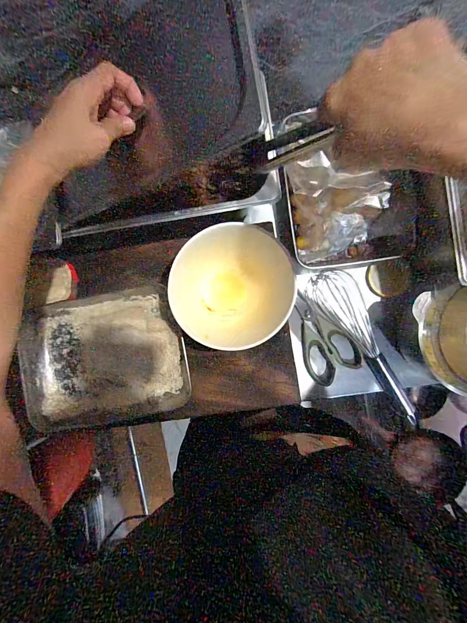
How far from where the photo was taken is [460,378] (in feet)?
1.428

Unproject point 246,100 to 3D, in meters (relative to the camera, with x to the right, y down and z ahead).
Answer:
(0.015, -0.273, 0.408)

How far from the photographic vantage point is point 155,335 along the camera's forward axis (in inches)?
18.98

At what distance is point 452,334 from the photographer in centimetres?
43.7

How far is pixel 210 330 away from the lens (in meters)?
0.510

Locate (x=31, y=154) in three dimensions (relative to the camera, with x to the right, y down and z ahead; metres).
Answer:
(-0.181, -0.139, 0.264)

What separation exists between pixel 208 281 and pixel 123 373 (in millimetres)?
202

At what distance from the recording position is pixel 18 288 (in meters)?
0.272

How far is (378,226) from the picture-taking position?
0.535m

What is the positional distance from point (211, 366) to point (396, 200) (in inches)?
15.53

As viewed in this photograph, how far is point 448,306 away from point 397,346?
0.394 ft

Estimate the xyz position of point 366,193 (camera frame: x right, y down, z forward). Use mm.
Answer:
(211, -189, 516)

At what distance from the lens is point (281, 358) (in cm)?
50.1

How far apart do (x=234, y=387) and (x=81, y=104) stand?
0.410m

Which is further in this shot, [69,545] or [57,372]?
[57,372]

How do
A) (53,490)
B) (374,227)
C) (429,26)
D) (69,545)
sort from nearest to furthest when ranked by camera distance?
(429,26)
(69,545)
(53,490)
(374,227)

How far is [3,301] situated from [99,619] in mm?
392

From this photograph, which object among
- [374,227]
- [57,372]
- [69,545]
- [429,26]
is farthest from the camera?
[374,227]

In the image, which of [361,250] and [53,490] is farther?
[361,250]

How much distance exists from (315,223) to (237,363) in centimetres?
26.6

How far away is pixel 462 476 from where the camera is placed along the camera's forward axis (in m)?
0.547

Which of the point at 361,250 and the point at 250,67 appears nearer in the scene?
the point at 250,67

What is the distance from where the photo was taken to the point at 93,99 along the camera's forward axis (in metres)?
0.298
